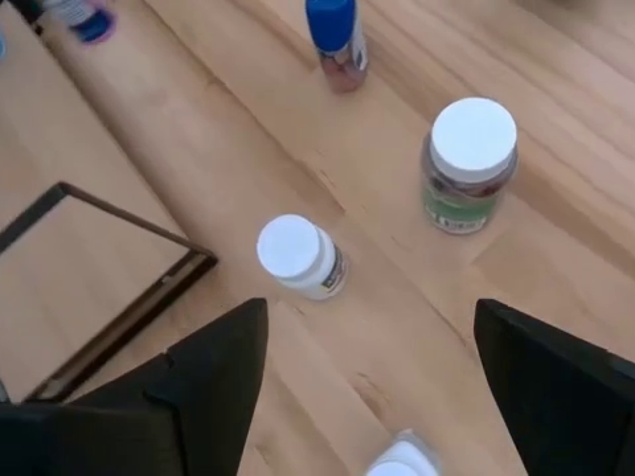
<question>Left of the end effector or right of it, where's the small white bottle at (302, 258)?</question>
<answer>Left, no doubt.</answer>
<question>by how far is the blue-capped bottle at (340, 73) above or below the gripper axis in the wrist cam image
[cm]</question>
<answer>Nudge it 6.2 cm up.</answer>
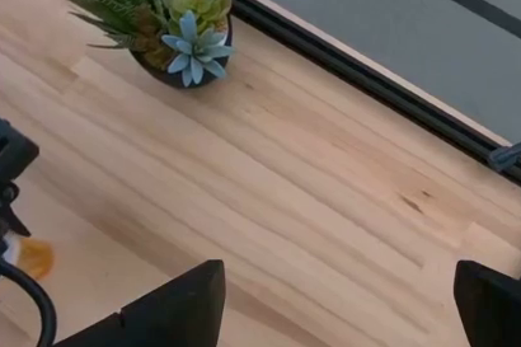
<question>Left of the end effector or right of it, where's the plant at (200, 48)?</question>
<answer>Left, no doubt.</answer>
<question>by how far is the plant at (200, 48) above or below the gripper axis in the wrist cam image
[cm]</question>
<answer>Nudge it 5.8 cm up.</answer>
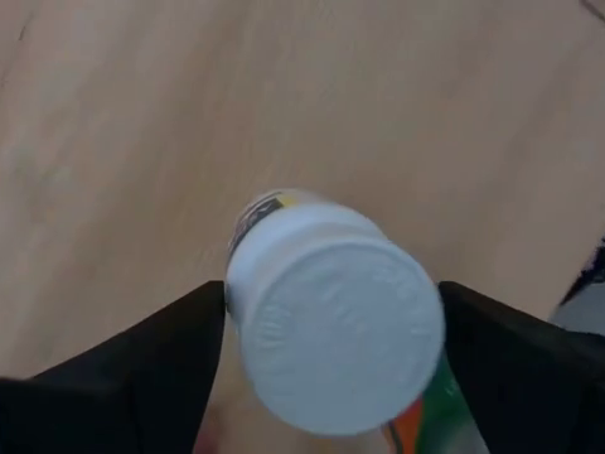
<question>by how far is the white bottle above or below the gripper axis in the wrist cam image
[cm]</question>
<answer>Nudge it 1.5 cm up.</answer>
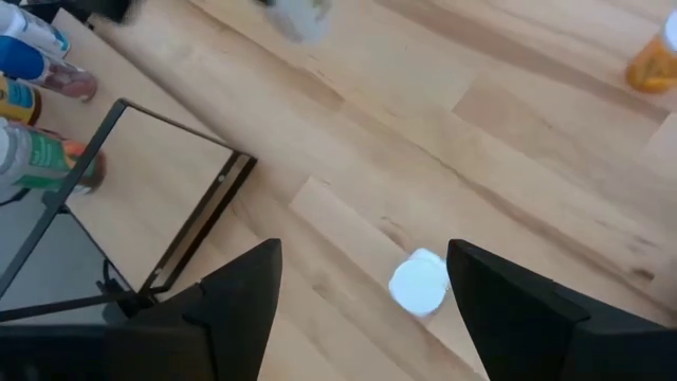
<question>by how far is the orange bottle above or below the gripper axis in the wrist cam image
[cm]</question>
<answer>Nudge it 5.4 cm up.</answer>
